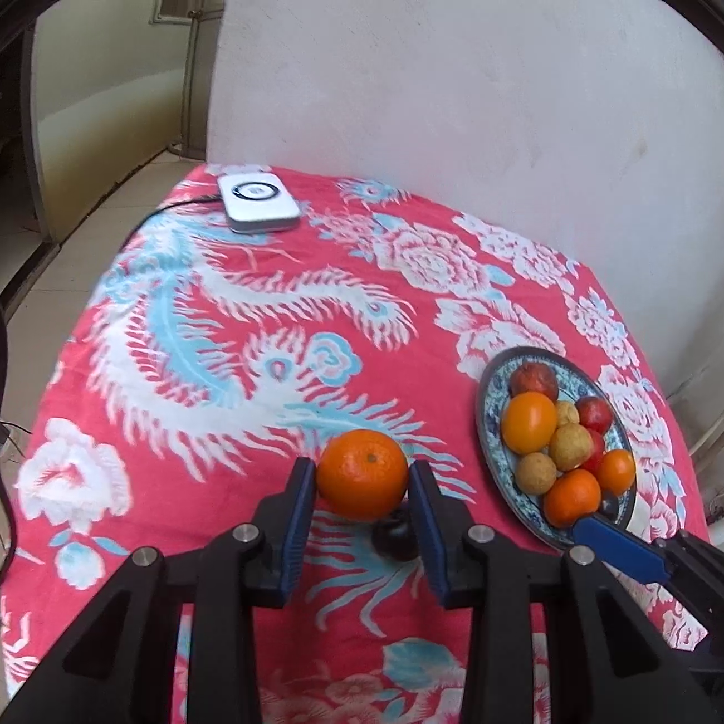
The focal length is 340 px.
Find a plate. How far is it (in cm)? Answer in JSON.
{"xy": [575, 385], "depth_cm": 22.7}
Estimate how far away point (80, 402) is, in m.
0.135
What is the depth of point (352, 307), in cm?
21.7
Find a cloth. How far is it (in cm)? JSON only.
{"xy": [216, 355], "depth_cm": 17.3}
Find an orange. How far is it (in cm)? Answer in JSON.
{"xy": [362, 466], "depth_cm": 11.2}
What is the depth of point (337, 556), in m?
0.131
